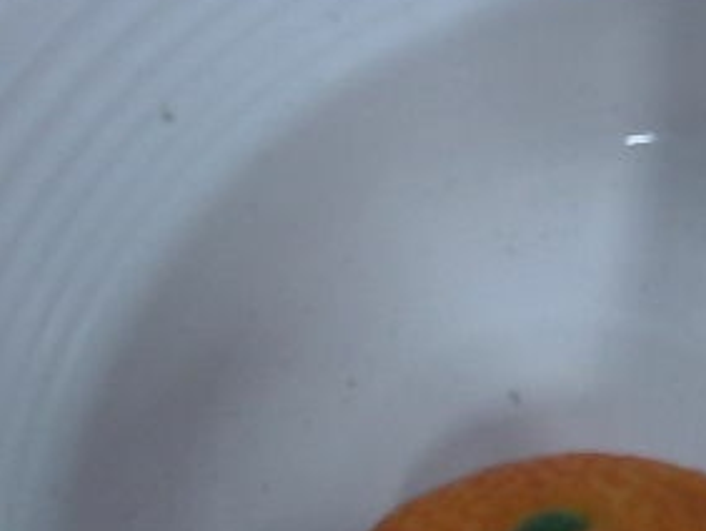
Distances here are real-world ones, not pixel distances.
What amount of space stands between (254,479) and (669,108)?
7.6 centimetres

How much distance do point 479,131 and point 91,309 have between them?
53 mm

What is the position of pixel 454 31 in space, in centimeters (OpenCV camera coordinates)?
(1.3, -2.9, 14.4)

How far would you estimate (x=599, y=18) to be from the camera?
0.146m

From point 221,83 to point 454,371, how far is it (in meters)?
0.054

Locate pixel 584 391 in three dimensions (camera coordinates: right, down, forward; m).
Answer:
(0.034, 0.019, 0.168)

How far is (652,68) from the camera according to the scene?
0.490 feet

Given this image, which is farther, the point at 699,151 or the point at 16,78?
the point at 699,151

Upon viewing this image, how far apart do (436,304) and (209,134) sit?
4.1 centimetres

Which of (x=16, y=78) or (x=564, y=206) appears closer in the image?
(x=16, y=78)

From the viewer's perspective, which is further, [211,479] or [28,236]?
[211,479]

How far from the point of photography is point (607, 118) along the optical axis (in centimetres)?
15.3

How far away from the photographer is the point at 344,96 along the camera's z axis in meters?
0.144

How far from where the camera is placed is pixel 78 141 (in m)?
0.136

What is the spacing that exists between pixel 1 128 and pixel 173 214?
2.1 centimetres

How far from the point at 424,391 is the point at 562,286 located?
2.5 centimetres

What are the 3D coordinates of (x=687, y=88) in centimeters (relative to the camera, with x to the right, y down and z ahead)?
(4.4, -2.3, 15.1)

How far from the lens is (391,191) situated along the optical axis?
15.2 centimetres

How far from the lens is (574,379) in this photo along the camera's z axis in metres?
0.168

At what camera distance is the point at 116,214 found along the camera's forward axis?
0.140m

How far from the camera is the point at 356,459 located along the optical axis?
166 mm
